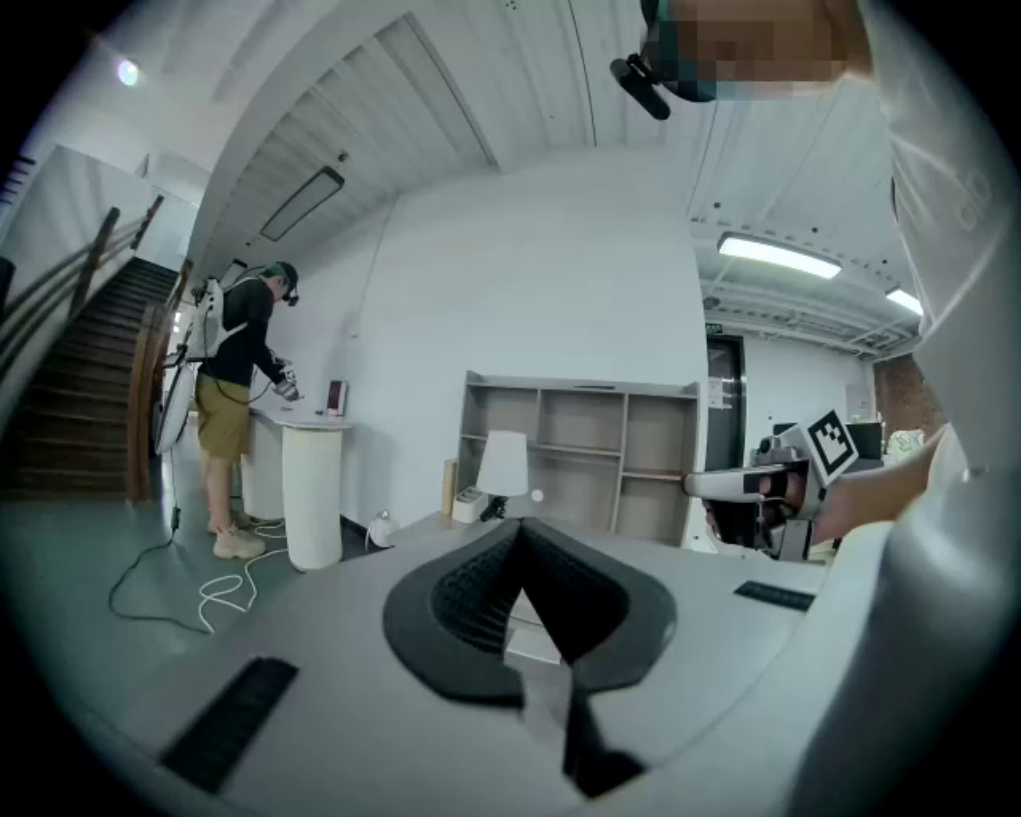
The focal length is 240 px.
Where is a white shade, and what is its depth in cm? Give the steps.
Pixel: (504, 460)
Opposite edges: (501, 431), (501, 495)
Apparent size = 495 − 431 = 64 px
True size ≈ 18.5 cm
Depth = focal length × true size / apparent size = 240 × 18.5 / 64 = 69.4 cm
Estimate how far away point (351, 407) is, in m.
1.39
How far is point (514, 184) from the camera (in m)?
1.22
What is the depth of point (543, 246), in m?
1.11
